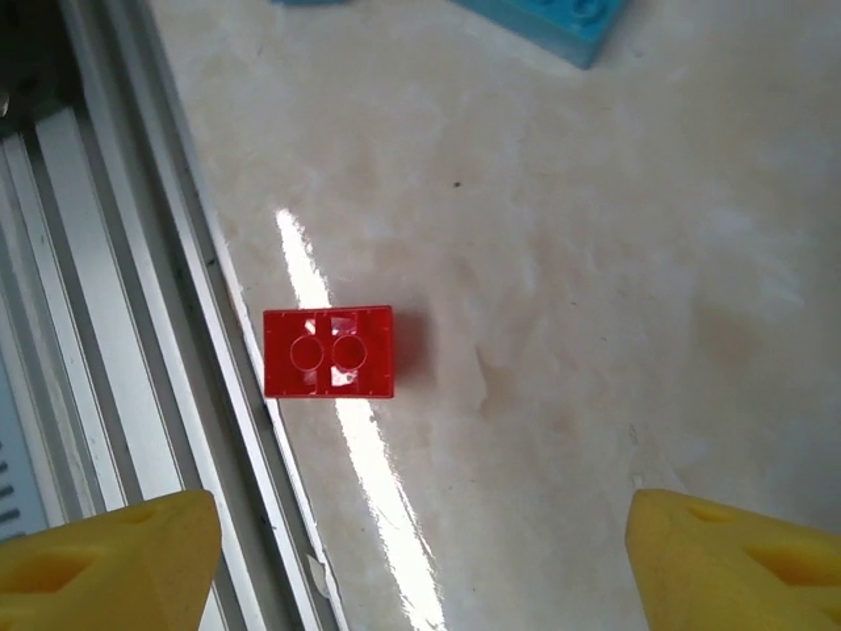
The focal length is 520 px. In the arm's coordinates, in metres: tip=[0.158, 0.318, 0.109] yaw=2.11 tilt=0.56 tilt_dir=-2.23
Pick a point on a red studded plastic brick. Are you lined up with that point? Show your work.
Red studded plastic brick: pixel (325, 354)
Where the gripper would land: (482, 434)
Error right in the image ≈ -0.053 m
Error up in the image ≈ 0.030 m
Image right, in the arm's axes = (cos(yaw), sin(yaw)) = (cos(2.11), sin(2.11)) = (-0.513, 0.858)
Image up, in the arm's axes = (-sin(yaw), cos(yaw)) = (-0.858, -0.513)
Move = error right * image right + error up * image up = -0.053 * (-0.513, 0.858) + 0.030 * (-0.858, -0.513) = (0.001, -0.061) m
New position = tip + move = (0.158, 0.318) + (0.001, -0.061) = (0.159, 0.257) m
Distance to move = sqrt(0.001^2 + (-0.061)^2) = 0.061 m
Lined up (within 0.02 m)? 0.061 >= 0.02, so no
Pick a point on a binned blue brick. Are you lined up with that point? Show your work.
Binned blue brick: pixel (570, 26)
Where the gripper would land: (482, 434)
Error right in the image ≈ 0.034 m
Error up in the image ≈ 0.138 m
Image right, in the arm's axes = (cos(yaw), sin(yaw)) = (cos(2.11), sin(2.11)) = (-0.513, 0.858)
Image up, in the arm's axes = (-sin(yaw), cos(yaw)) = (-0.858, -0.513)
Move = error right * image right + error up * image up = 0.034 * (-0.513, 0.858) + 0.138 * (-0.858, -0.513) = (-0.136, -0.042) m
New position = tip + move = (0.158, 0.318) + (-0.136, -0.042) = (0.022, 0.276) m
Distance to move = sqrt((-0.136)^2 + (-0.042)^2) = 0.142 m
Lined up (within 0.02 m)? 0.142 >= 0.02, so no
